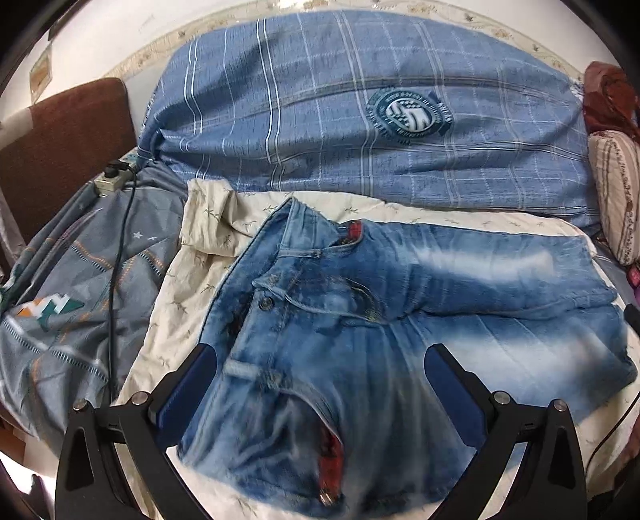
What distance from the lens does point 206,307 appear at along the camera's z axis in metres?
0.282

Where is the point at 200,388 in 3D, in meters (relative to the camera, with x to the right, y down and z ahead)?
(-0.050, 0.048, 0.087)

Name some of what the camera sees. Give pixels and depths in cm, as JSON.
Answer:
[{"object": "jeans", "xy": [360, 320], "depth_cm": 23.4}, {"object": "blue checked quilt", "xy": [360, 119], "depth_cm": 34.1}]

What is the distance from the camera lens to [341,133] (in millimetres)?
339

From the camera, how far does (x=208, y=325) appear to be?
21.5 cm

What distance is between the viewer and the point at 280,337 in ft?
0.712

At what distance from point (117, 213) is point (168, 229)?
103mm

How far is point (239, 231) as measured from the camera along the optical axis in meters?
0.339

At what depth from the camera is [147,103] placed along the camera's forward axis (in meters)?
0.551

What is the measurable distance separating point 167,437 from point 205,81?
1.672 feet

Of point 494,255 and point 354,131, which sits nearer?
point 494,255

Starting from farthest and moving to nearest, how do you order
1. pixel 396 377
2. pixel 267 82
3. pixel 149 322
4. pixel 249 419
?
1. pixel 267 82
2. pixel 149 322
3. pixel 396 377
4. pixel 249 419

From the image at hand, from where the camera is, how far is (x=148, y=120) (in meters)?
0.335

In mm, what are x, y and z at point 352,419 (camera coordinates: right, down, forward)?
(24, 103, 152)

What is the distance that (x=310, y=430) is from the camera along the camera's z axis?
0.151 meters

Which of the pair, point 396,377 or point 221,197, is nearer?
point 396,377

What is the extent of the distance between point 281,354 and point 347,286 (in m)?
0.087

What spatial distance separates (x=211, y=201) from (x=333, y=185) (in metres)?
0.199
